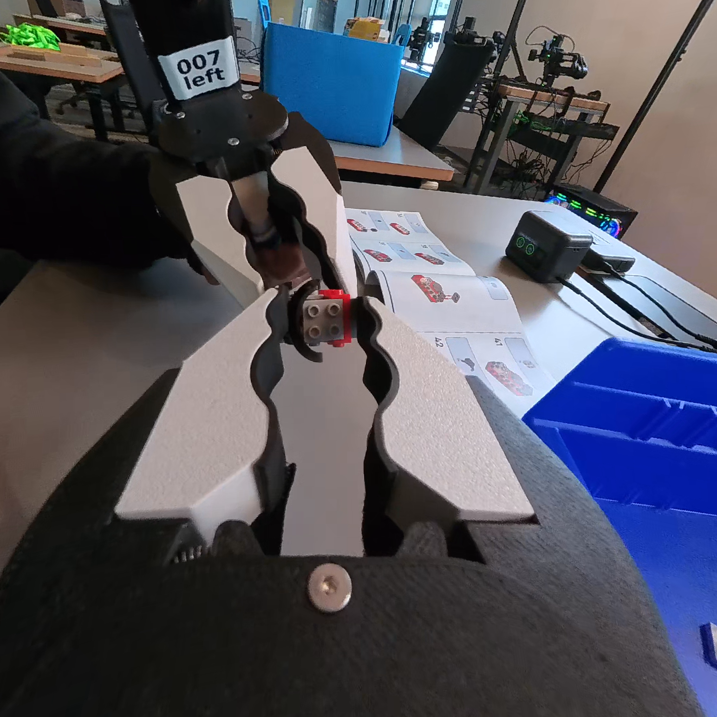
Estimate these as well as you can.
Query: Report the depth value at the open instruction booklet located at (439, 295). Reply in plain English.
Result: In this image, the depth of the open instruction booklet located at (439, 295) is roughly 336 mm.
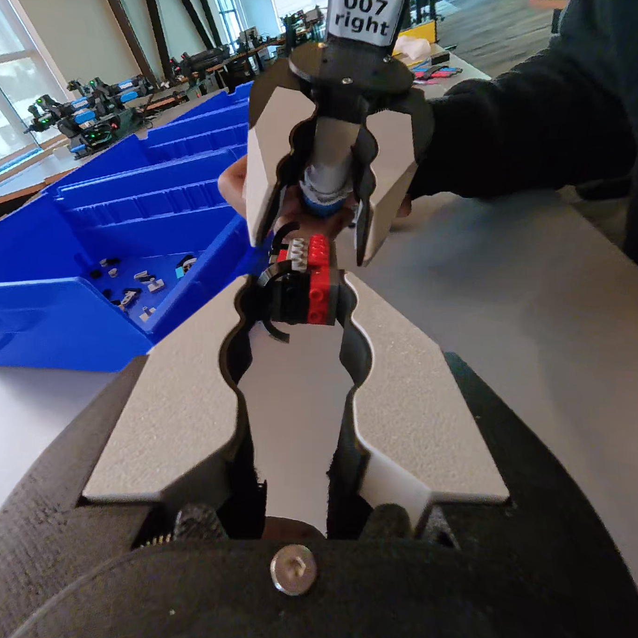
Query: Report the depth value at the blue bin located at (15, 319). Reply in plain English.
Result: In this image, the depth of the blue bin located at (15, 319) is roughly 271 mm.
